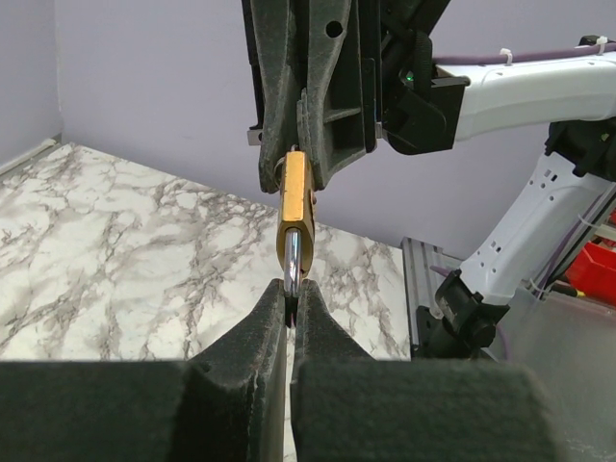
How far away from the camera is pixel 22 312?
498 millimetres

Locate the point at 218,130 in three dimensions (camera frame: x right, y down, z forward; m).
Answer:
(-0.175, -0.195, 0.815)

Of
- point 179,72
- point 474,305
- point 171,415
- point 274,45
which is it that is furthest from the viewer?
point 179,72

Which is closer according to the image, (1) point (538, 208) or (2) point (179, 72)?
(1) point (538, 208)

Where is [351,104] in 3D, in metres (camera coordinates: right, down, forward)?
(0.023, -0.066, 0.219)

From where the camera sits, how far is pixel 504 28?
65.8 cm

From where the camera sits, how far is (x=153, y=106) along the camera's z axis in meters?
0.81

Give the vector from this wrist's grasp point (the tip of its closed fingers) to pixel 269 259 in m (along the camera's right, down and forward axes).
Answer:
(-0.061, 0.028, 0.563)

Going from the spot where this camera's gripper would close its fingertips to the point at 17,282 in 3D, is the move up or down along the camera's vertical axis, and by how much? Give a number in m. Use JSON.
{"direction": "down", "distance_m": 0.045}

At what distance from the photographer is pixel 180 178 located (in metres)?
0.84

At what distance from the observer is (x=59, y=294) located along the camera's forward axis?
53.4cm

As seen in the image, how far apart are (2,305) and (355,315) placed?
47.1cm

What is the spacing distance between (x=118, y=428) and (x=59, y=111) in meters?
0.97

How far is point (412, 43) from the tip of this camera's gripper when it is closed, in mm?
230

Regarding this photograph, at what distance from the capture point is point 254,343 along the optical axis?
0.289 ft

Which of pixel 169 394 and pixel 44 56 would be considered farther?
pixel 44 56

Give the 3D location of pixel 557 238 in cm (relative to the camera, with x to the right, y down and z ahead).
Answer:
(29.4, 0.8, 48.2)

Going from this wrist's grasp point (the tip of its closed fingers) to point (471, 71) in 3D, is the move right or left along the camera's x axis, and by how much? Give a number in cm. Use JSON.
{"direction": "right", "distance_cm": 13.9}

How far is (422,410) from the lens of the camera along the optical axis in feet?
0.10

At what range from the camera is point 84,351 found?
478mm

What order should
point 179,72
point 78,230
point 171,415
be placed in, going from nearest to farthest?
point 171,415 → point 78,230 → point 179,72

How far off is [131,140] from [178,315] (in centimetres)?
45.8

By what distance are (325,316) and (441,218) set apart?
0.79 metres

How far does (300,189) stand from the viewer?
0.452 ft

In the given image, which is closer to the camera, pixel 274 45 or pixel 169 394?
pixel 169 394

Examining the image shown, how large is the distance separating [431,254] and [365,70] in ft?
2.29

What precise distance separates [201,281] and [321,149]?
0.48 m
